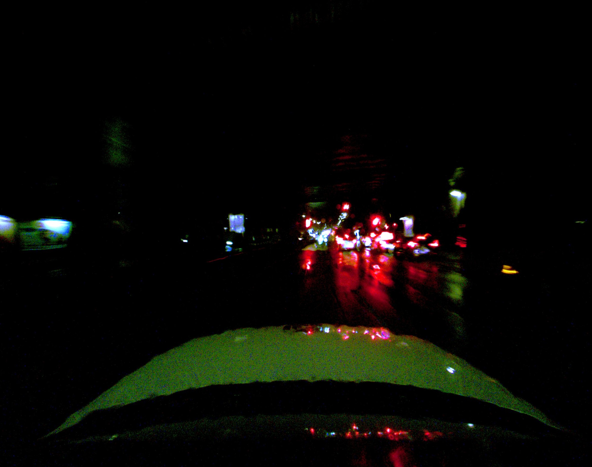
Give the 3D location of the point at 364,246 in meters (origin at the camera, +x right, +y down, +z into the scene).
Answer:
(8.10, 1.45, 27.32)

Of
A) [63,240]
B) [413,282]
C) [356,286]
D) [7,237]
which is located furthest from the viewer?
[63,240]

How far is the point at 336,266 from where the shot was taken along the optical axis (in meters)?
11.6

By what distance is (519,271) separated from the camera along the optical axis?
5.31m

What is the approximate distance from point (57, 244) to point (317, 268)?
975 inches

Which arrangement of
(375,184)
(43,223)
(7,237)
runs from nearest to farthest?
1. (375,184)
2. (7,237)
3. (43,223)

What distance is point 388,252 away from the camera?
19970mm

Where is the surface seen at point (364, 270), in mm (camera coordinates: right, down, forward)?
(3089, 1585, 10426)

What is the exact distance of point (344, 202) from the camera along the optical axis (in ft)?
91.4

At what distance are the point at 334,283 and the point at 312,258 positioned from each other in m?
8.06

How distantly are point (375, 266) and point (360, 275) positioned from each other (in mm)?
2522

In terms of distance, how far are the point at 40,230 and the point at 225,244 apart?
590 inches

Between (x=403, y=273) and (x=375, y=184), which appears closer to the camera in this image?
(x=403, y=273)

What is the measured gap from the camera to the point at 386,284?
7284 mm

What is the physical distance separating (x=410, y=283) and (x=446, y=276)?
2269 mm

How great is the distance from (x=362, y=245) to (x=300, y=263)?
614 inches

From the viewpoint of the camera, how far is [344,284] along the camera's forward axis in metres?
7.43

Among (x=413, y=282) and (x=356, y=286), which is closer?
(x=356, y=286)

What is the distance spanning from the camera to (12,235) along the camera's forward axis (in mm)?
18891

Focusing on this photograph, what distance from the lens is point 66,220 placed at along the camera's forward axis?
22.7 m

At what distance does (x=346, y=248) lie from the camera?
2294 centimetres

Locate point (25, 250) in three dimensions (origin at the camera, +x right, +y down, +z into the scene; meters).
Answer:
(-21.44, 1.35, 19.73)

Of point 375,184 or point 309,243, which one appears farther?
point 309,243
